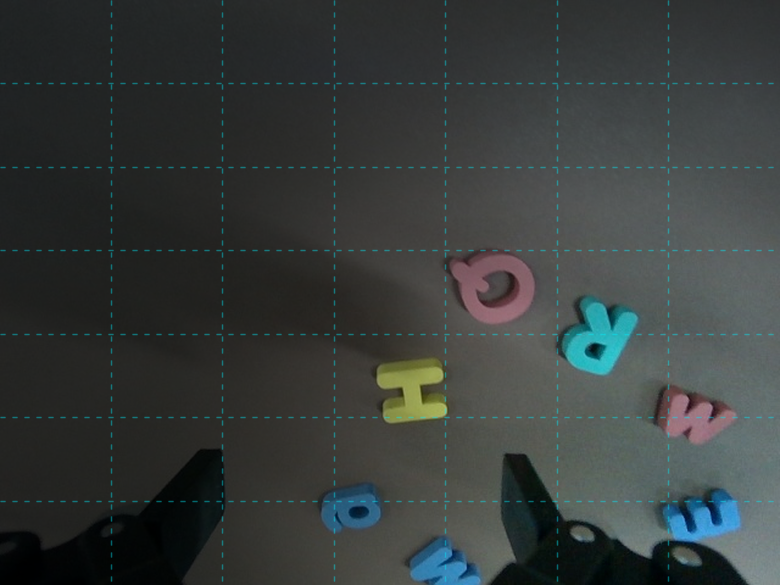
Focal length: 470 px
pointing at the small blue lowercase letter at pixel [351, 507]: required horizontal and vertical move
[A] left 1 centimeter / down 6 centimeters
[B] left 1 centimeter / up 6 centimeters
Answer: A
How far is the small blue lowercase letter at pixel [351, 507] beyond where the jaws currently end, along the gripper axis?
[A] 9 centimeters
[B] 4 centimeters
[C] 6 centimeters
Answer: A
